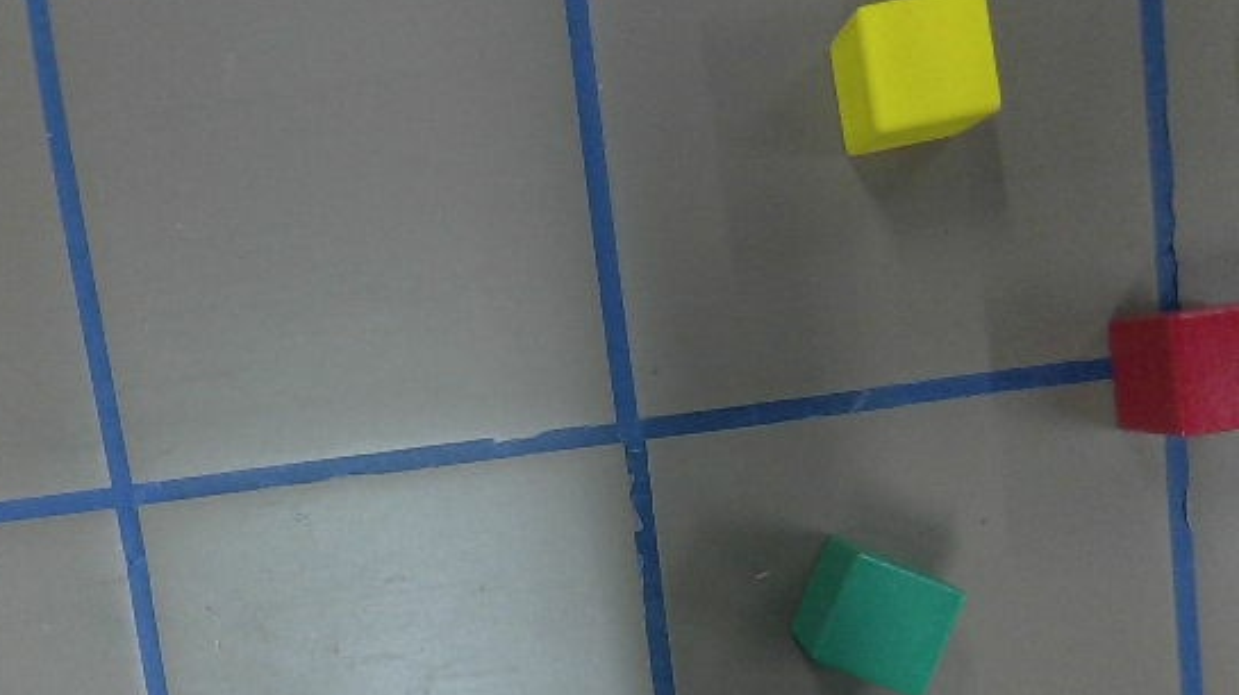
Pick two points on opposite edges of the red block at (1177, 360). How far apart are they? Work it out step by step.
True size ≈ 4.9 cm
Endpoints: (1172, 312), (1185, 434)
Size in pixels = √((1185 - 1172)² + (434 - 312)²) = 123 px
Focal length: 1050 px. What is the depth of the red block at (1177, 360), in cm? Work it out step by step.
Distance from the camera = focal length · true size / size in pixels = 1050 · 4.9 / 123 = 41.8 cm
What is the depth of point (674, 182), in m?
0.468
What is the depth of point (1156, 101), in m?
0.455
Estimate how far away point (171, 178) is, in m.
0.478
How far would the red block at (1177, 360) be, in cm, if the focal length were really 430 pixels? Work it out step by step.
Distance from the camera = focal length · true size / size in pixels = 430 · 4.9 / 123 = 17.1 cm
